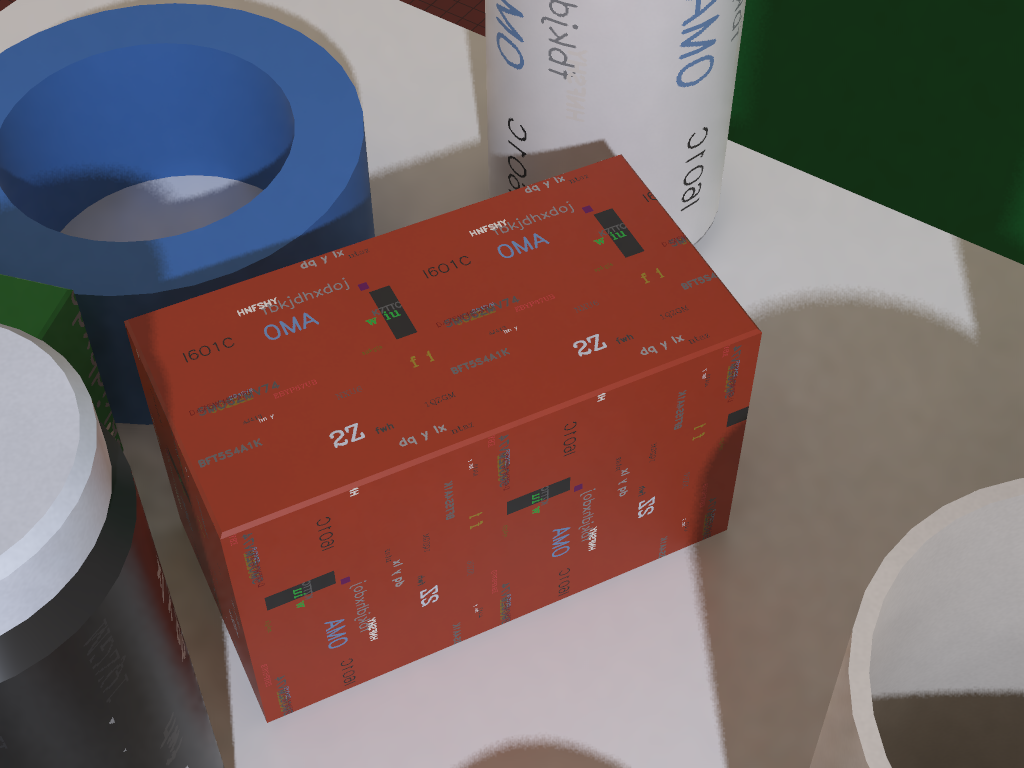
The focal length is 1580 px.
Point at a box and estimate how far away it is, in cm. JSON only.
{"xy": [447, 425], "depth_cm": 30.9}
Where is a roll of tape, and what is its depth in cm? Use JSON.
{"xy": [164, 122], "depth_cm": 44.7}
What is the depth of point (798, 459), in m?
0.395
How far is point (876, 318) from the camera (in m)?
0.426
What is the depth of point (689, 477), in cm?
35.4
